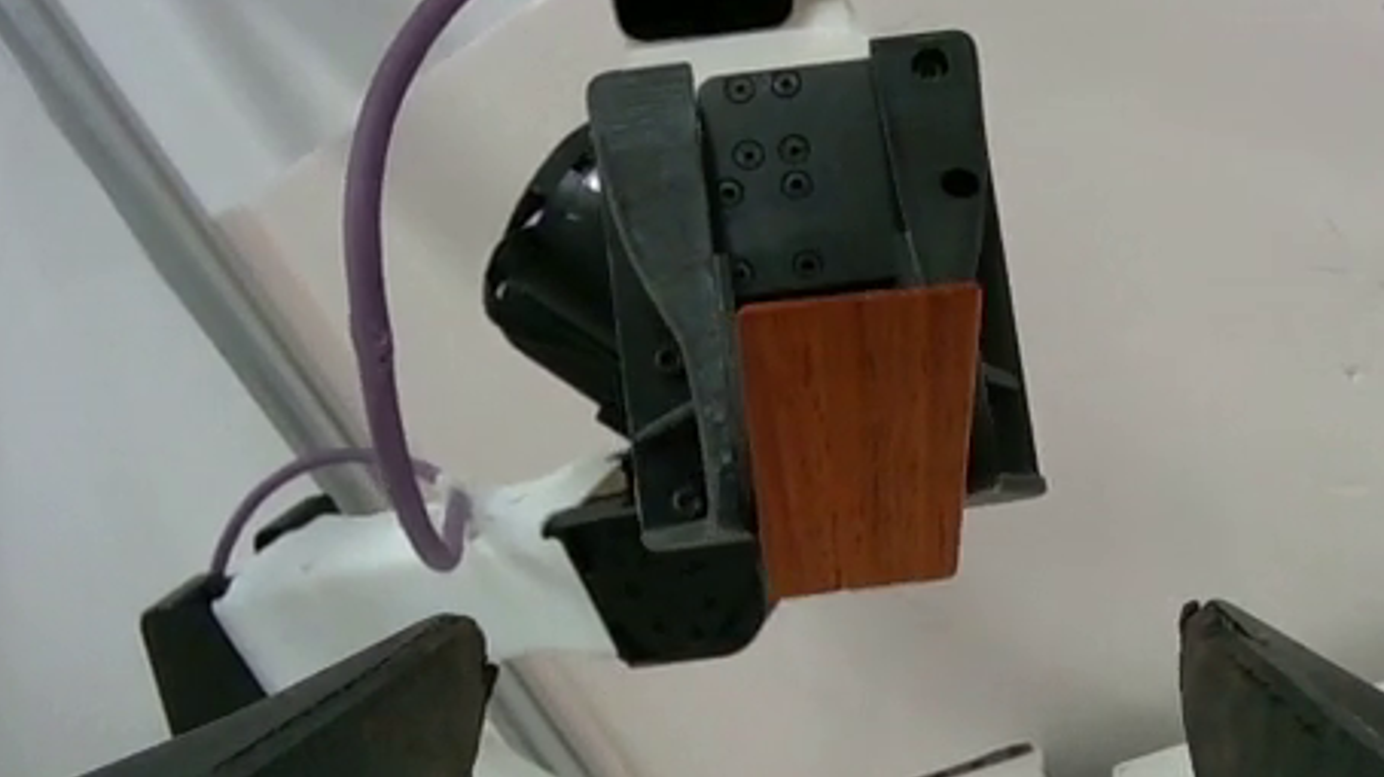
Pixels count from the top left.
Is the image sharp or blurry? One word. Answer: Blurry
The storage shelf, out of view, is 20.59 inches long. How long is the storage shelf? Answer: The storage shelf is 20.59 inches long.
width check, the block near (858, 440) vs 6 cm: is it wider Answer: No
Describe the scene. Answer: A black robotic gripper on a white arm holds a flat, reddish-brown rectangular piece over a pale surface. A purple cable loops beside the arm, and a grey metallic bar runs diagonally behind it. The tips of two dark gripper fingers show at the bottom corners.
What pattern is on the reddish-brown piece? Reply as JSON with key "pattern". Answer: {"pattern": "wood grain"}
